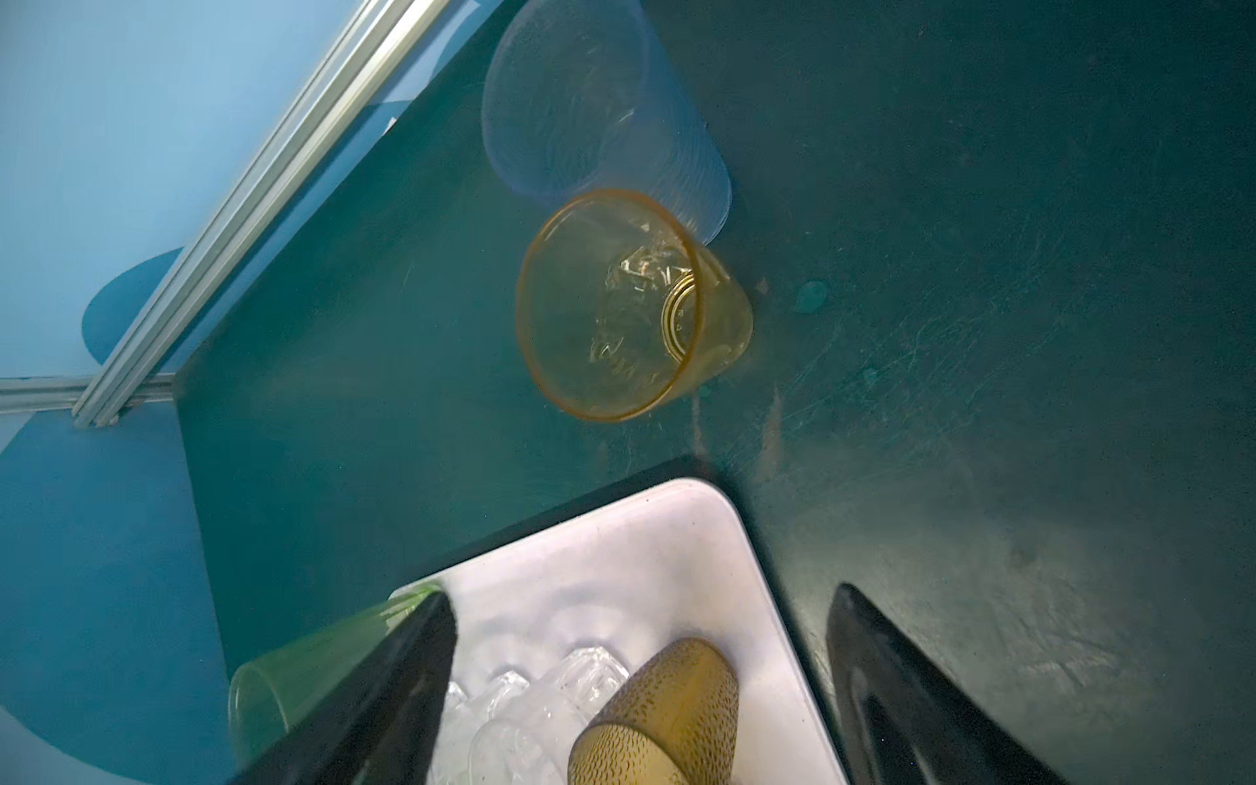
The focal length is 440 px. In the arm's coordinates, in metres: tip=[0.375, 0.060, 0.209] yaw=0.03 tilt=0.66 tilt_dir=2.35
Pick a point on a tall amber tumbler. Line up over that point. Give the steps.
Tall amber tumbler: pixel (660, 737)
Spot straight below the gripper: (780, 463)
Offset right in the image ≈ -0.038 m
Offset up in the image ≈ -0.107 m
Image right, in the arm's axes = (cos(yaw), sin(yaw)) = (cos(0.03), sin(0.03)) = (1.000, 0.030)
Image up, in the arm's axes = (-sin(yaw), cos(yaw)) = (-0.030, 1.000)
Move = offset right × image right + offset up × image up = -0.038 × (1.000, 0.030) + (-0.107) × (-0.030, 1.000) = (-0.035, -0.108) m
Goal = tip + move = (0.375, 0.060) + (-0.035, -0.108) = (0.340, -0.048) m
Distance to move = √((-0.035)² + (-0.108)²) = 0.114 m
Already lined up (within 0.02 m)? 0.114 ≥ 0.02, so no
